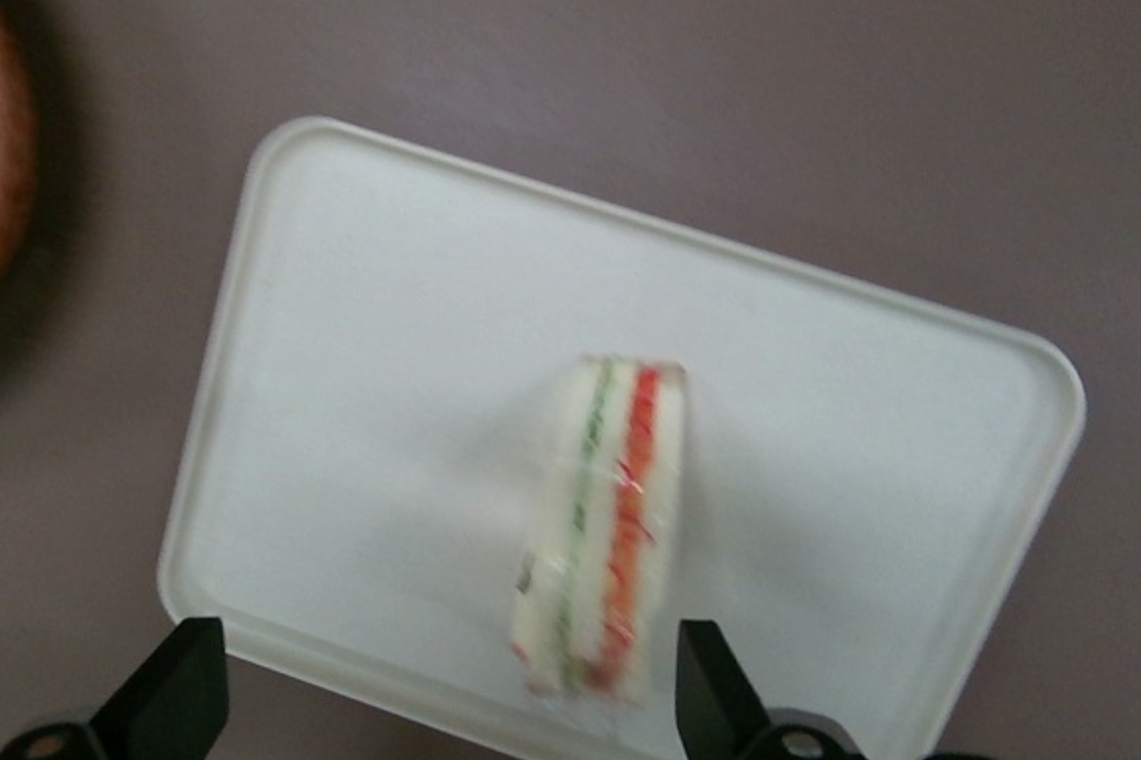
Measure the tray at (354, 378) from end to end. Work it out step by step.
Actual size ~ 38.7 cm
Edge pixels: (203, 372), (995, 617)
Apparent size = sqrt((995 - 203)**2 + (617 - 372)**2) = 829 px
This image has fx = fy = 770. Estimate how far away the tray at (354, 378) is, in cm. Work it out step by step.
Distance = focal length * actual size / apparent size = 770 * 38.7 / 829 = 35.9 cm
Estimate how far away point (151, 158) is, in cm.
36.2
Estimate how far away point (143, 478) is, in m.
0.389
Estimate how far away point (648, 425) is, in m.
0.317
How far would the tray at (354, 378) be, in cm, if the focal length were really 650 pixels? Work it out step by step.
Distance = focal length * actual size / apparent size = 650 * 38.7 / 829 = 30.3 cm
